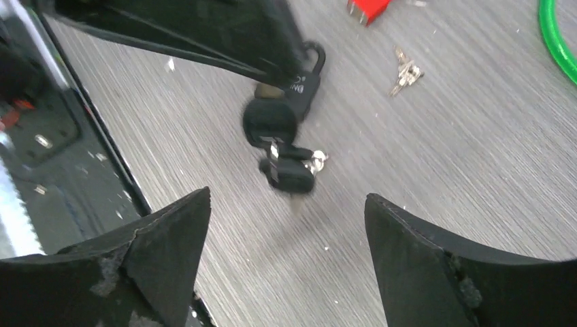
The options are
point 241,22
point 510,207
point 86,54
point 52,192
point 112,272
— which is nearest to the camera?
point 112,272

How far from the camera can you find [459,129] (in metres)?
0.303

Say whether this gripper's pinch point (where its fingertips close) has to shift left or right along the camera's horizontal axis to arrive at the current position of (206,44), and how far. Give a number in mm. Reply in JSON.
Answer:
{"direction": "left", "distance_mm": 25}

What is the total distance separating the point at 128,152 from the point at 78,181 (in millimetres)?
60

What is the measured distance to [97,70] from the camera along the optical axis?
0.347 metres

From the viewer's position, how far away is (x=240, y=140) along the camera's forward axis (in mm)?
316

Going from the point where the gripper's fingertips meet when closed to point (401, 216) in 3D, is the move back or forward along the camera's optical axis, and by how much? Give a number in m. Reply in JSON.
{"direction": "back", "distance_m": 0.044}

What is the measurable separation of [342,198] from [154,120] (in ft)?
0.732

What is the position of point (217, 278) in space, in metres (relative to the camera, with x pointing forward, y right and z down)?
(0.288, -0.071, 0.112)

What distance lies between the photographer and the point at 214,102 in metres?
0.328

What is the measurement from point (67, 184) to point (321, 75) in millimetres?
301

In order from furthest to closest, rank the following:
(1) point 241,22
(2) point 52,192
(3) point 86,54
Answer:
(3) point 86,54
(2) point 52,192
(1) point 241,22

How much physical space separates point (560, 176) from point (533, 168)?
0.97 inches

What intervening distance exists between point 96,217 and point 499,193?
41.0 centimetres

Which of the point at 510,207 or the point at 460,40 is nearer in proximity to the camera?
the point at 510,207

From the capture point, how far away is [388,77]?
0.320 metres

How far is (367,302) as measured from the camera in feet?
0.900

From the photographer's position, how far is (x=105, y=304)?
67mm

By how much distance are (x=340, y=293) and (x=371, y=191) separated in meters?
0.103

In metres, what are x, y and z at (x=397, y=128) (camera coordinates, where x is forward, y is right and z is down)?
(0.308, 0.112, -0.038)

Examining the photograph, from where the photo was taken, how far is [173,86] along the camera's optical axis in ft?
1.101

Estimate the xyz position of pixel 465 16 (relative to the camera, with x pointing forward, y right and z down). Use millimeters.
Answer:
(330, 199, -168)

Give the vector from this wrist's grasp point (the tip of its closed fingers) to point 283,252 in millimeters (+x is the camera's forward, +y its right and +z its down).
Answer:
(139, -4, 69)

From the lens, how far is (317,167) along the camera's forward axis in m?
0.302

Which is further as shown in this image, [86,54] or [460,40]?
[86,54]

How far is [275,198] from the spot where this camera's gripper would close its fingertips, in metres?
0.153

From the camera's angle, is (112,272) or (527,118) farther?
(527,118)
